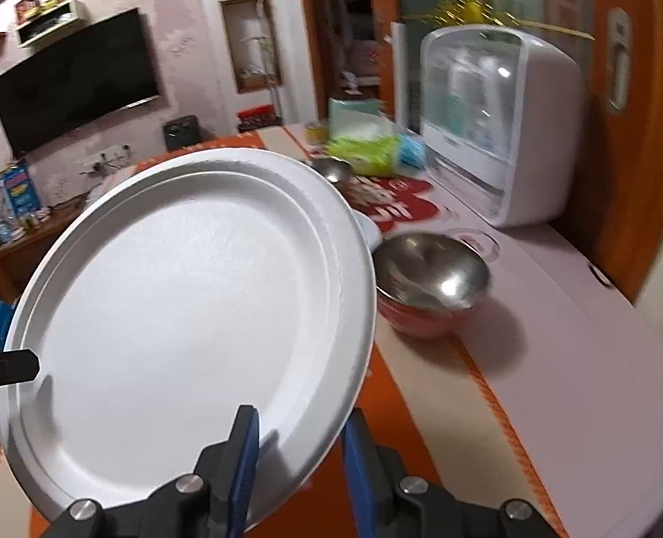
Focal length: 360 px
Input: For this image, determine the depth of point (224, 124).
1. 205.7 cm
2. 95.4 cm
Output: 1
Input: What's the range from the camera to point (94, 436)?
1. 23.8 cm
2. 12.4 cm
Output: 2
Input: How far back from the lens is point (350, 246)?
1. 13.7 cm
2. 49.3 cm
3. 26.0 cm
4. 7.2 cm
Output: 1
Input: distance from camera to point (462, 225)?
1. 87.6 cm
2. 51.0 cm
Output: 2
